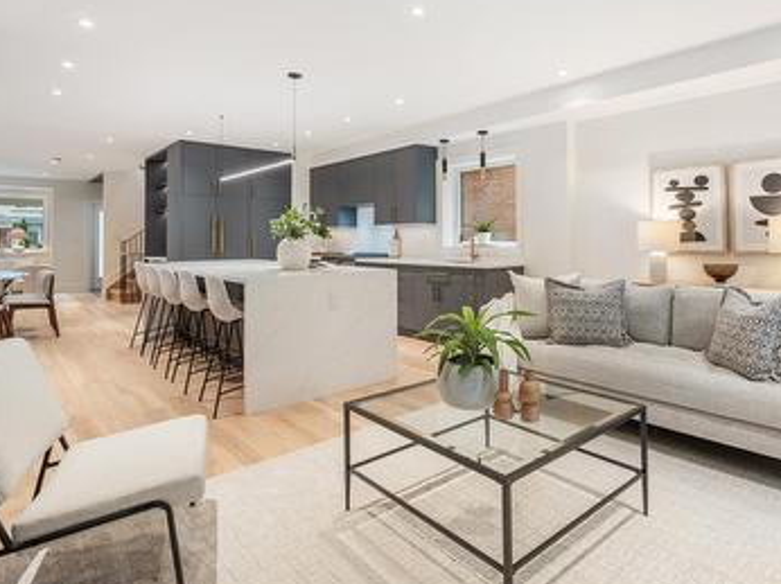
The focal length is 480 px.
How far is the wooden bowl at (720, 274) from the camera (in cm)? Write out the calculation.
Opposite edges: (703, 268), (738, 268)
Physical size: about 30.6 cm
Size in the image = 738 - 703 = 35 px
Depth = focal length * physical size / size in the image = 480 * 30.6 / 35 = 419.7 cm
